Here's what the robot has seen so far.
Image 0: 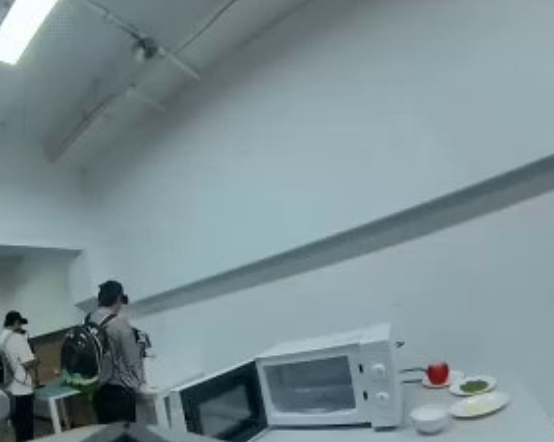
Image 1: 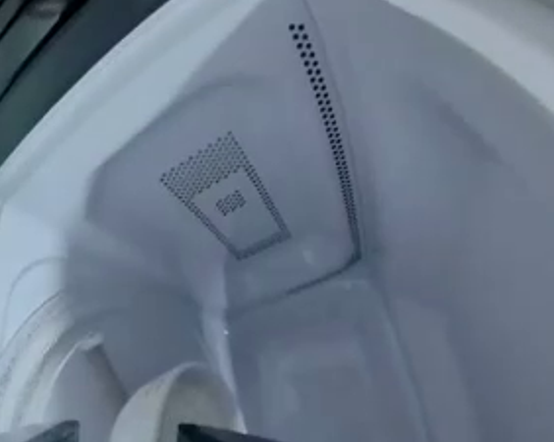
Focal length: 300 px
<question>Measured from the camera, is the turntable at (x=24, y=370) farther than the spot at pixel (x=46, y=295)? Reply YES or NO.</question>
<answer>NO.</answer>
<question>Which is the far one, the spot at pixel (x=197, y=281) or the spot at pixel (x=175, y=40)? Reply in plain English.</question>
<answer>The spot at pixel (x=197, y=281), it's more distant.</answer>
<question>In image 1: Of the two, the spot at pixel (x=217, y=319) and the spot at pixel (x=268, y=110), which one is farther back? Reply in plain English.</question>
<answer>It would be the spot at pixel (x=217, y=319).</answer>
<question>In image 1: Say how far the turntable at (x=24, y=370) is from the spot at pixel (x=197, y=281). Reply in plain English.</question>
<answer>19 cm or so.</answer>
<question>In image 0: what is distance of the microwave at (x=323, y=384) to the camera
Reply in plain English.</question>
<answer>Around 112 cm.</answer>
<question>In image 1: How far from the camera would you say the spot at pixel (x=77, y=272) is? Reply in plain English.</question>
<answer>Estimated at 14 cm.</answer>
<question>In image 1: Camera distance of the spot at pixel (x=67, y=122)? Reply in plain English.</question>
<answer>12 cm, roughly.</answer>
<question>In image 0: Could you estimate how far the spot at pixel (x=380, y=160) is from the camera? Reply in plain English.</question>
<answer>Roughly 193 cm from the viewpoint.</answer>
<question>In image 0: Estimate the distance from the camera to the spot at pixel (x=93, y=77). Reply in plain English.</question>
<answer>Its depth is about 217 cm.</answer>
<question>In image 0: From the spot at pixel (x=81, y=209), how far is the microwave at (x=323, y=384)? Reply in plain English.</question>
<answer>approx 283 cm</answer>
